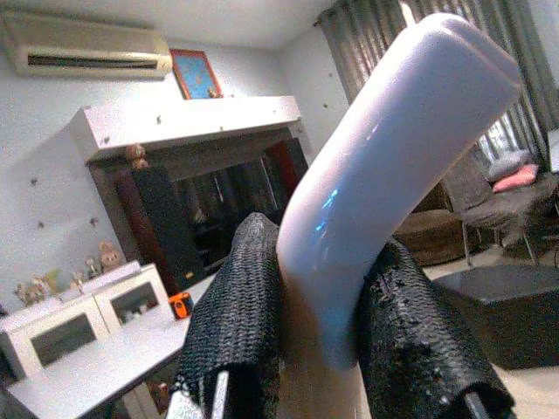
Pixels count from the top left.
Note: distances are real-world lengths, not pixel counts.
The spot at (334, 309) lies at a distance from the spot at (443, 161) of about 0.036 m.
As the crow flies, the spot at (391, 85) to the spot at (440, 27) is 0.012 m.
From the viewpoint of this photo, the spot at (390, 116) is 0.064 m away.
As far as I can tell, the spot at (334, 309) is 0.072 m from the camera.
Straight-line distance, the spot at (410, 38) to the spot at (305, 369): 0.069 m.
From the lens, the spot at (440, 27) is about 0.061 m away.
